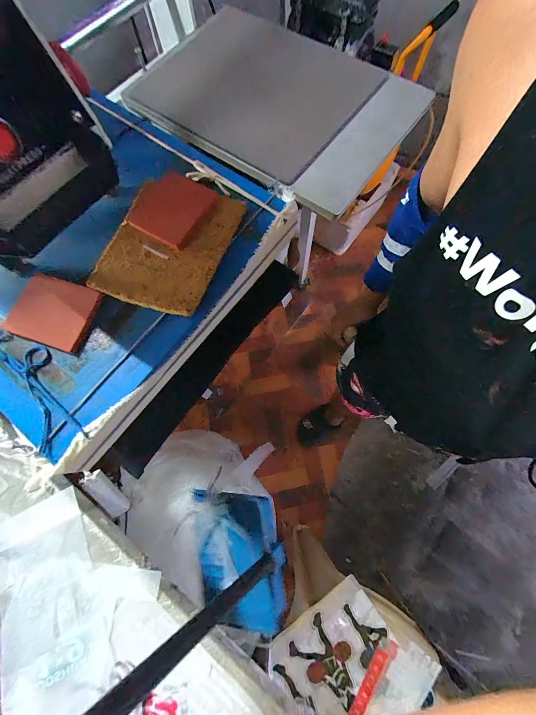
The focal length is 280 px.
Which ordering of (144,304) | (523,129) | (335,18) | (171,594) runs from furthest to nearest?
(335,18), (171,594), (144,304), (523,129)

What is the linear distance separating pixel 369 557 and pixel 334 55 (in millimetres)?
1903

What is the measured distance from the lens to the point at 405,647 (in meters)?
0.691

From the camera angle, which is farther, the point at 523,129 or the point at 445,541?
the point at 445,541

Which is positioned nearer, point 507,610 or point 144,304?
point 144,304

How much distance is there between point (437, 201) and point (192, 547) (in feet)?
2.999

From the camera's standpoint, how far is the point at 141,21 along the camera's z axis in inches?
27.82

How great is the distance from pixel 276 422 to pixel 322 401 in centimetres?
23.9

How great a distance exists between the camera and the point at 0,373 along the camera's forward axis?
0.991 ft

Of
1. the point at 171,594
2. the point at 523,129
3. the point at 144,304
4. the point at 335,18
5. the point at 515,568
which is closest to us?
the point at 523,129

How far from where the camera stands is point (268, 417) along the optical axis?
1.310m

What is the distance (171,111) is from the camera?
82.8cm

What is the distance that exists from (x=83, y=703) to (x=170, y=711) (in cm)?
13.0

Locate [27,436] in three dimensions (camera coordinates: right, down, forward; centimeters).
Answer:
(-24.5, 8.1, 28.3)

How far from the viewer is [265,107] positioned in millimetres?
1014

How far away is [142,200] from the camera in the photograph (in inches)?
13.67

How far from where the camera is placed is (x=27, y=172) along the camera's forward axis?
0.227 m

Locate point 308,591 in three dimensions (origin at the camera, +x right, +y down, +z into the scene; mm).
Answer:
(110, 634, 750)

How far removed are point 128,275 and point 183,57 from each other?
2.464 feet

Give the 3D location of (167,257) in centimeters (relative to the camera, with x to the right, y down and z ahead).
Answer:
(-12.0, -11.9, 33.1)

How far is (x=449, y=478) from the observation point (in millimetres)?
1233

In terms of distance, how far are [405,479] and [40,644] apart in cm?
129.3
